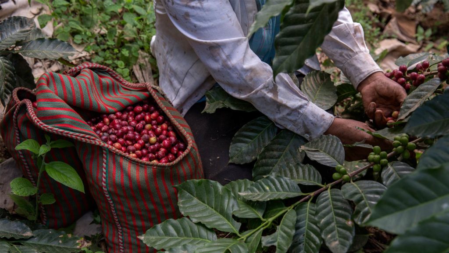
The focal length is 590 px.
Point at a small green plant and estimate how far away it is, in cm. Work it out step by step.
Location: (51, 170)
Edges: (21, 215), (63, 140)
Apparent size = sqrt((63 - 21)^2 + (215 - 140)^2) = 86 px
True size: about 19.0 cm
Depth = focal length * true size / apparent size = 590 * 19.0 / 86 = 130.3 cm
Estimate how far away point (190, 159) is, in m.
1.35
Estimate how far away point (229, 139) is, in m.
1.48
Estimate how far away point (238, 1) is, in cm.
137.5
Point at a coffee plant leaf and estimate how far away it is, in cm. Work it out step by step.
Location: (177, 234)
Edges: (138, 236), (214, 233)
Apparent size = sqrt((214 - 138)^2 + (236 - 233)^2) = 76 px
True size: about 15.4 cm
Depth = focal length * true size / apparent size = 590 * 15.4 / 76 = 119.6 cm
